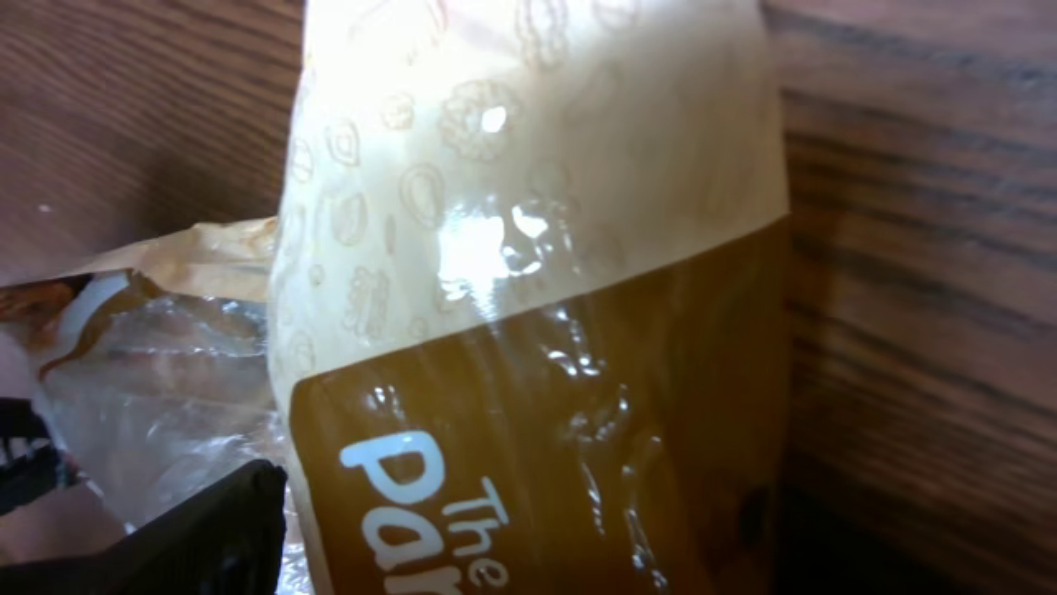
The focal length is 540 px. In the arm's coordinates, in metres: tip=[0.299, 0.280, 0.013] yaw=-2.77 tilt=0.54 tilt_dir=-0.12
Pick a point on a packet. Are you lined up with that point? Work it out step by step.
Packet: pixel (526, 319)
Going straight down, the gripper lands at: (522, 491)
Error right in the image ≈ 0.010 m
Error up in the image ≈ 0.036 m
Image right, in the arm's axes = (cos(yaw), sin(yaw)) = (cos(-2.77), sin(-2.77)) = (-0.932, -0.363)
Image up, in the arm's axes = (-sin(yaw), cos(yaw)) = (0.363, -0.932)
Move = error right × image right + error up × image up = 0.010 × (-0.932, -0.363) + 0.036 × (0.363, -0.932) = (0.004, -0.037) m
Goal = tip + move = (0.299, 0.280) + (0.004, -0.037) = (0.303, 0.243) m
Length of the move = √(0.004² + (-0.037)²) = 0.037 m
Lined up (within 0.02 m)? 0.037 ≥ 0.02, so no
